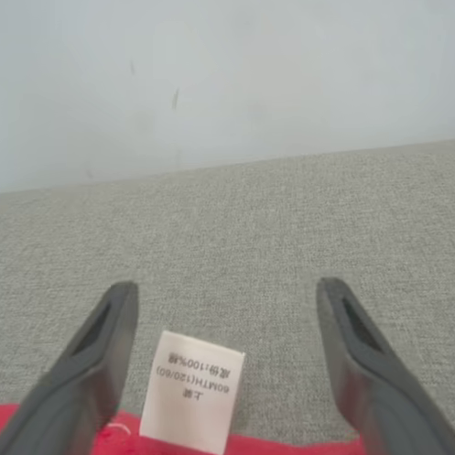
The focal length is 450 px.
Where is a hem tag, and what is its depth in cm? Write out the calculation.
Position in the image: (192, 395)
Opposite edges: (179, 444), (204, 340)
Apparent size = √((204 − 179)² + (444 − 340)²) = 107 px
Actual size ≈ 3.1 cm
Distance from the camera = focal length × actual size ÷ apparent size = 450 × 3.1 ÷ 107 = 13.0 cm
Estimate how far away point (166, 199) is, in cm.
26.8
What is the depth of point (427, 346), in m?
0.149
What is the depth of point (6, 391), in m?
0.162
